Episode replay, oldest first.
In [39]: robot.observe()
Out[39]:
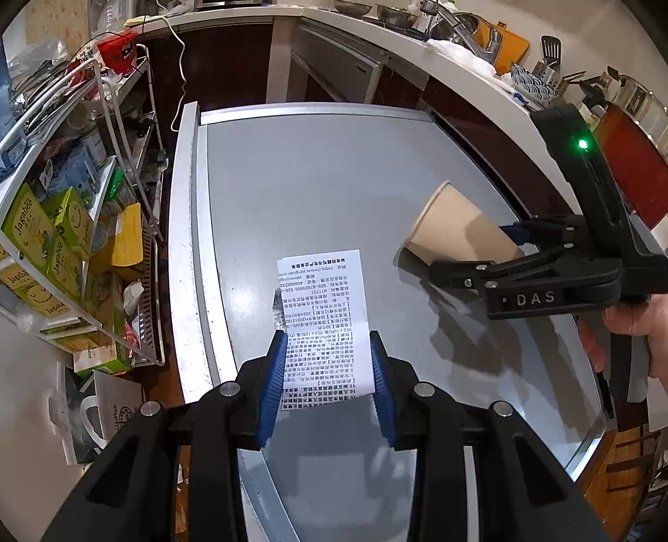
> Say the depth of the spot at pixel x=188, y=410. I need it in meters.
0.068 m
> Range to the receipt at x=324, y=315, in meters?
0.121 m
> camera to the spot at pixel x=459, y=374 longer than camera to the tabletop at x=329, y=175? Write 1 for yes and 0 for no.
0
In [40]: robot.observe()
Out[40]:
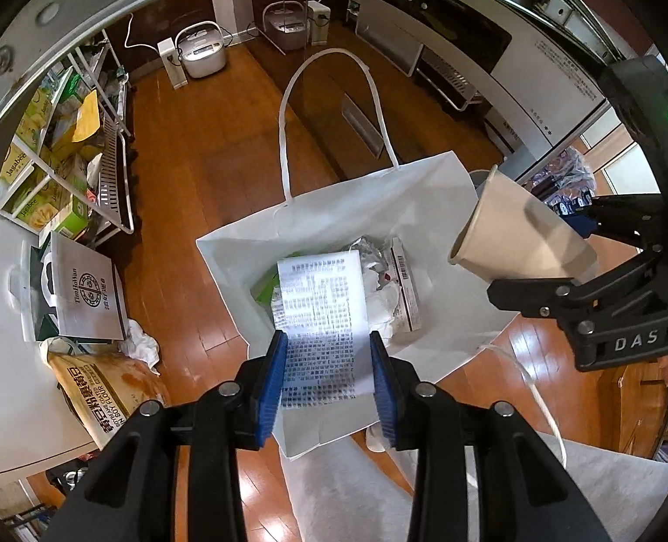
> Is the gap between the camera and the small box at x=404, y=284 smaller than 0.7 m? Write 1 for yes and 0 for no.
1
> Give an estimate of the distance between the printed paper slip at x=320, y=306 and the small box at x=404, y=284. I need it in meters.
0.288 m
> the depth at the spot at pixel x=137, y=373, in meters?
0.503 m
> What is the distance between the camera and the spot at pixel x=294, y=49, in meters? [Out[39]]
0.821 m
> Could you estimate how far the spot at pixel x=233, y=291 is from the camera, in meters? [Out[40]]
0.201 m
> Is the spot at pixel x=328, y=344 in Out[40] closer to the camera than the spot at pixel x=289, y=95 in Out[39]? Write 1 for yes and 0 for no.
1
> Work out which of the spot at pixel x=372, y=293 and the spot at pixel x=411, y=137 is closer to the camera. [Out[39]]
The spot at pixel x=372, y=293
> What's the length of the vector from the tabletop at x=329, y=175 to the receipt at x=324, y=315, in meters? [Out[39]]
0.167 m
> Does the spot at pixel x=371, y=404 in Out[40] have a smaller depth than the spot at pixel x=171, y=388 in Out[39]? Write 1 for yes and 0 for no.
1
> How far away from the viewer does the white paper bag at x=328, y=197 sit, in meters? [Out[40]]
0.202 m
